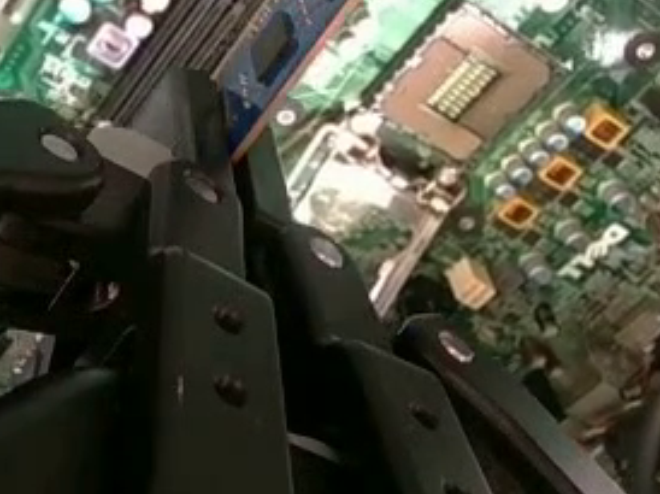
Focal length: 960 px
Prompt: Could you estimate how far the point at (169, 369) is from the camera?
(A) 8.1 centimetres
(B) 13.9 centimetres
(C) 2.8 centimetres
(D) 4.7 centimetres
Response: A

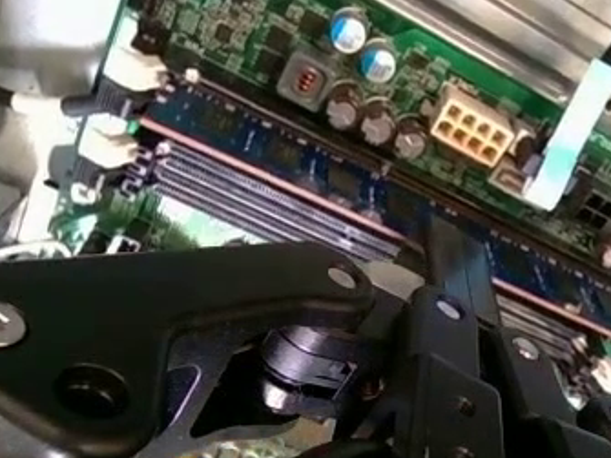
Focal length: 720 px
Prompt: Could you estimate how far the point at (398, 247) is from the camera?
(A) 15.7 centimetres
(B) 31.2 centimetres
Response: A

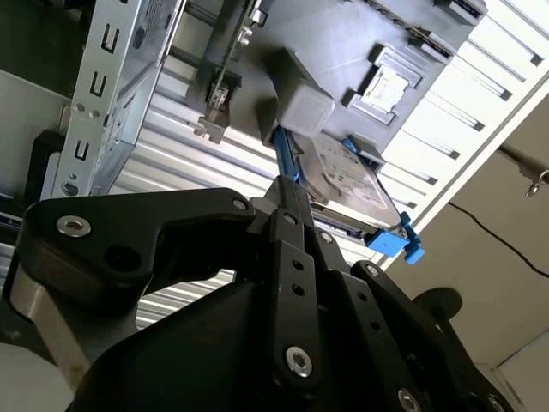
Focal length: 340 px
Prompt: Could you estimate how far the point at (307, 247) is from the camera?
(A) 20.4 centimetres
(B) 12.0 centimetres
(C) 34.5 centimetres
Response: B

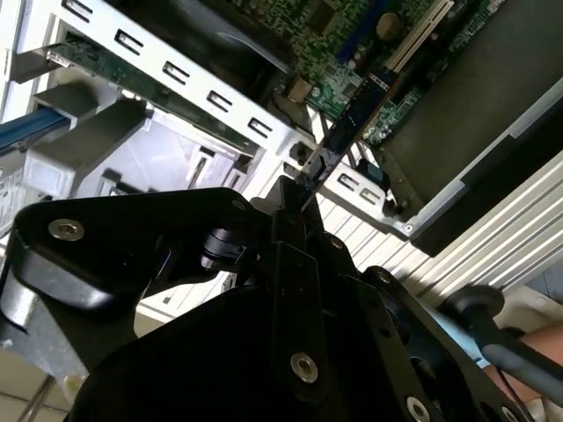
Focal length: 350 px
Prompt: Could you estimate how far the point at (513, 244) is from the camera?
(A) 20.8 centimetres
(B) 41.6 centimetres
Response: B

